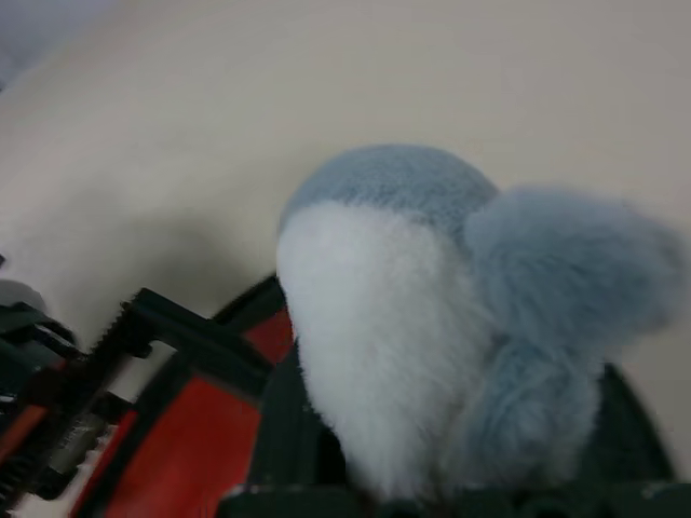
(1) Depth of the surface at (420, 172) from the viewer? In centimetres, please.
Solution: 6.9
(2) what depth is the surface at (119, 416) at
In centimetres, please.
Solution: 15.0
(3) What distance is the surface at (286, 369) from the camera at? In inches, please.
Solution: 2.6
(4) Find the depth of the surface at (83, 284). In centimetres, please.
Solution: 26.3
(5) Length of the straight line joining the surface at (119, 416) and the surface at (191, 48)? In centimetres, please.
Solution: 35.6
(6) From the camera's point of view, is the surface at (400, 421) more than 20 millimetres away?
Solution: Yes.
